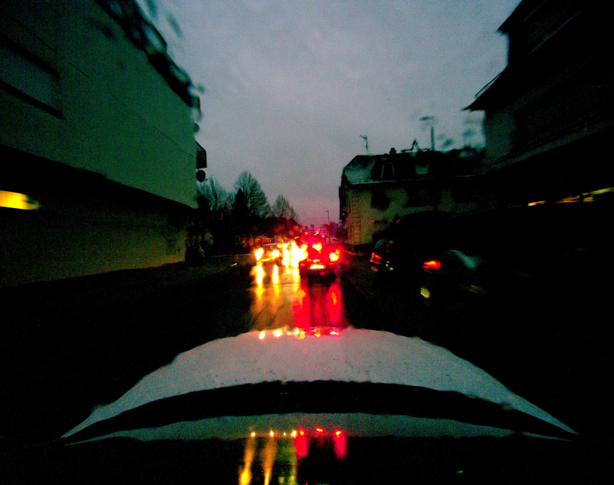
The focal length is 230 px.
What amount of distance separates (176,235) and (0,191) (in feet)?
24.6

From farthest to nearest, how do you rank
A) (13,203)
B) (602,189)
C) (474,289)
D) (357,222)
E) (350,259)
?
(357,222) > (350,259) > (602,189) > (13,203) > (474,289)

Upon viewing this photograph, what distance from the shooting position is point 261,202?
109 feet

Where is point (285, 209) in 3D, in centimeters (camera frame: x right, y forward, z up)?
(-615, 5389, 731)

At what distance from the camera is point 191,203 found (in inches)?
523

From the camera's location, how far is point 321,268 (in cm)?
973

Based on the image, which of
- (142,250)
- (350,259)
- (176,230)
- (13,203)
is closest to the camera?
(13,203)

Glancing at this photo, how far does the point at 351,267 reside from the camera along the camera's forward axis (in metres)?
13.1

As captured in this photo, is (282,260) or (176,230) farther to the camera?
(282,260)

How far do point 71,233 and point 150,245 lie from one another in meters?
3.63

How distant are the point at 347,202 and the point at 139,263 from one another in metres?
20.1

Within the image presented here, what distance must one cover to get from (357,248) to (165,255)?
13893mm

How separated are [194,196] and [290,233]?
6387 centimetres

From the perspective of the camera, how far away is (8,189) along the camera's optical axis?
5.81m

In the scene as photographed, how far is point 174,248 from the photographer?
12.7m

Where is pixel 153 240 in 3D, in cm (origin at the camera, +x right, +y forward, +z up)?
(-762, 1107, 6)

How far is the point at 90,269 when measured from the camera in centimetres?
782

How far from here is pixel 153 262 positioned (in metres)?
11.0

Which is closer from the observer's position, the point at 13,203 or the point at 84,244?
the point at 13,203

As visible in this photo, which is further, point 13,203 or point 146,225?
point 146,225

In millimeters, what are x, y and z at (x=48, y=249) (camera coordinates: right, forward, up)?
(-7563, 6618, -247)

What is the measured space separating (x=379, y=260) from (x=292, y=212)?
45914 millimetres

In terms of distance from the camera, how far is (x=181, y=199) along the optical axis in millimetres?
12183
